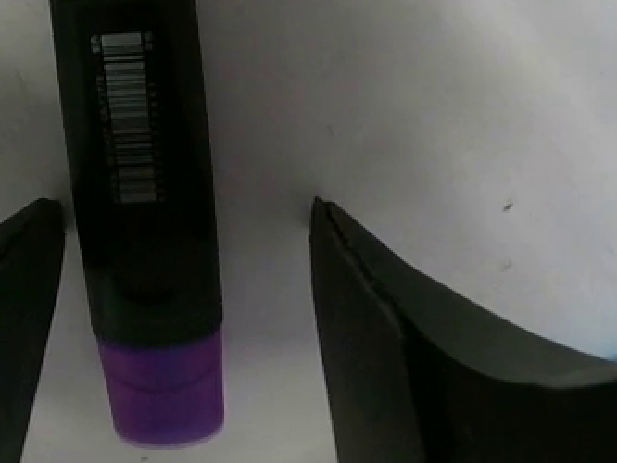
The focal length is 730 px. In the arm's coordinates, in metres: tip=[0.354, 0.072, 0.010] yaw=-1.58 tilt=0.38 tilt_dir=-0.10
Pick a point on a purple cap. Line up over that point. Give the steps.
Purple cap: pixel (163, 391)
Spot straight below the gripper: (184, 215)
Error right in the image ≈ -0.005 m
Error up in the image ≈ -0.033 m
Image right, in the arm's axes = (cos(yaw), sin(yaw)) = (cos(-1.58), sin(-1.58)) = (-0.009, -1.000)
Image up, in the arm's axes = (-sin(yaw), cos(yaw)) = (1.000, -0.009)
Move = error right × image right + error up × image up = -0.005 × (-0.009, -1.000) + (-0.033) × (1.000, -0.009) = (-0.033, 0.005) m
New position = tip + move = (0.354, 0.072) + (-0.033, 0.005) = (0.321, 0.077) m
Distance to move = √((-0.033)² + 0.005²) = 0.033 m
Lined up before the move (within 0.02 m)? 0.033 ≥ 0.02, so no
